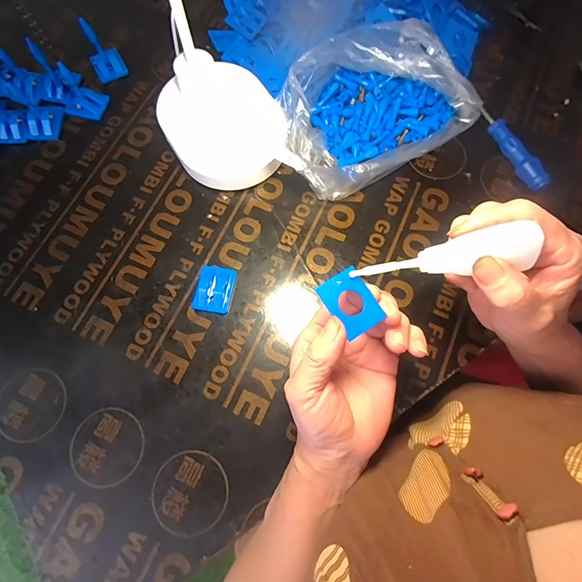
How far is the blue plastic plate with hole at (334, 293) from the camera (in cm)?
23.1
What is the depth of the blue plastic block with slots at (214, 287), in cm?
34.2
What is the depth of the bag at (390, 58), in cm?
36.6
